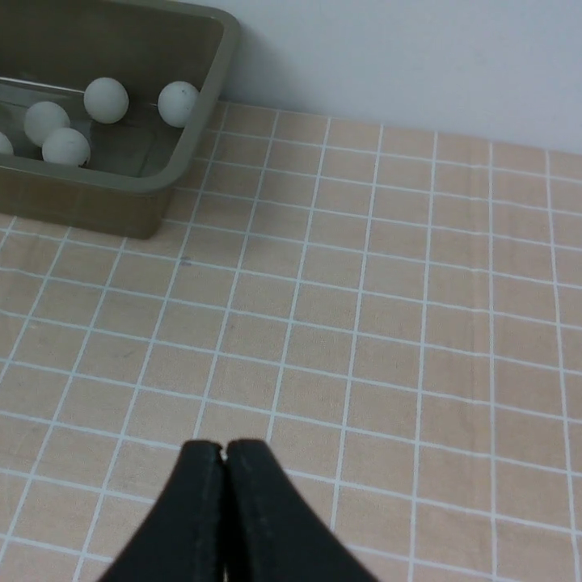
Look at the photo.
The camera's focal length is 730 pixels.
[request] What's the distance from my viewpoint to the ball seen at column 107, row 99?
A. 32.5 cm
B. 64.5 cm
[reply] B
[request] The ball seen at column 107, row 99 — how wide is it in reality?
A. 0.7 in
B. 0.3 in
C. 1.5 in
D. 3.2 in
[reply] C
